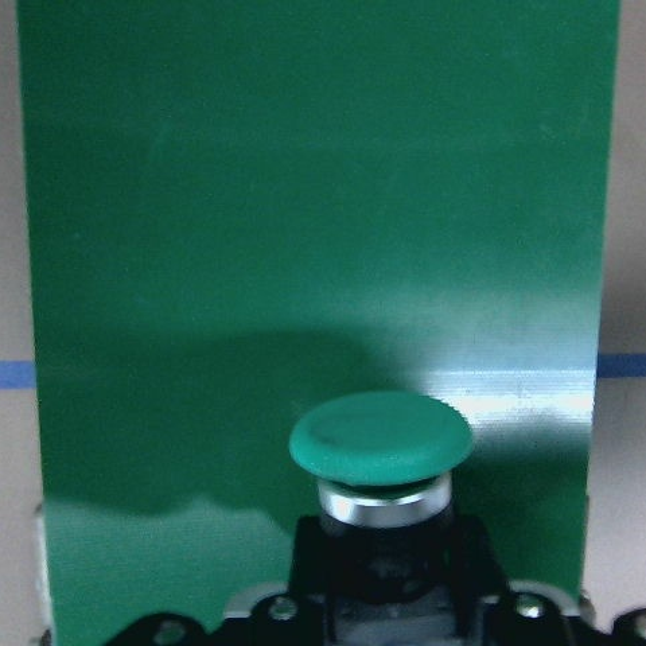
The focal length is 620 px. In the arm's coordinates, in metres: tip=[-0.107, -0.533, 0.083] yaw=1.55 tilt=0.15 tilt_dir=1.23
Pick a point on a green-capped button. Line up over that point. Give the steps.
Green-capped button: at (389, 438)
Where the gripper would land: (394, 549)
Error right in the image ≈ -0.006 m
Error up in the image ≈ 0.036 m
Image right, in the arm's axes = (cos(yaw), sin(yaw)) = (cos(1.55), sin(1.55)) = (0.021, 1.000)
Image up, in the arm's axes = (-sin(yaw), cos(yaw)) = (-1.000, 0.021)
Move = error right × image right + error up × image up = -0.006 × (0.021, 1.000) + 0.036 × (-1.000, 0.021) = (-0.036, -0.005) m
Goal = tip + move = (-0.107, -0.533) + (-0.036, -0.005) = (-0.143, -0.538) m
Length of the move = √((-0.036)² + (-0.005)²) = 0.036 m
Already lined up (within 0.02 m)? 0.036 ≥ 0.02, so no
